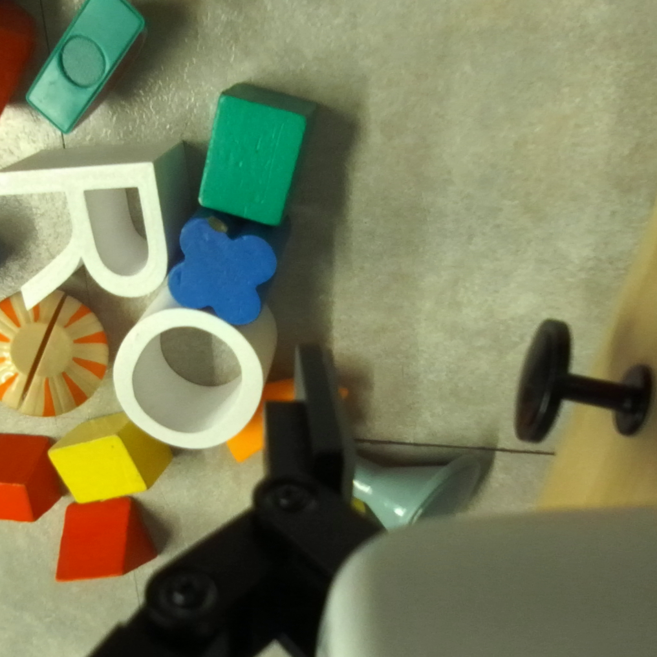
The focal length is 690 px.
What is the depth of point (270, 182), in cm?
24.3
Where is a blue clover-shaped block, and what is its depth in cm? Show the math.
Position in the image: (231, 246)
Edges: (181, 248), (272, 277)
Size in pixels = sqrt((272 - 181)^2 + (277 - 248)^2) = 96 px
True size: about 3.5 cm
Depth = focal length * true size / size in pixels = 690 * 3.5 / 96 = 25.2 cm
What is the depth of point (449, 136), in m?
0.255
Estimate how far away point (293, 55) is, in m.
0.253
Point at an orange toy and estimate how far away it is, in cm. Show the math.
Position in the image: (6, 476)
Edges: (5, 518), (12, 434)
Size in pixels = sqrt((12 - 5)^2 + (518 - 434)^2) = 84 px
True size: about 4.3 cm
Depth = focal length * true size / size in pixels = 690 * 4.3 / 84 = 35.3 cm
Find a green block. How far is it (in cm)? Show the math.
Position in the image: (260, 115)
Edges: (211, 140), (296, 165)
Size in pixels = sqrt((296 - 211)^2 + (165 - 140)^2) = 89 px
True size: about 3.1 cm
Depth = focal length * true size / size in pixels = 690 * 3.1 / 89 = 24.0 cm
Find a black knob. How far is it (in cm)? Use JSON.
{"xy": [549, 387], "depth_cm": 15.9}
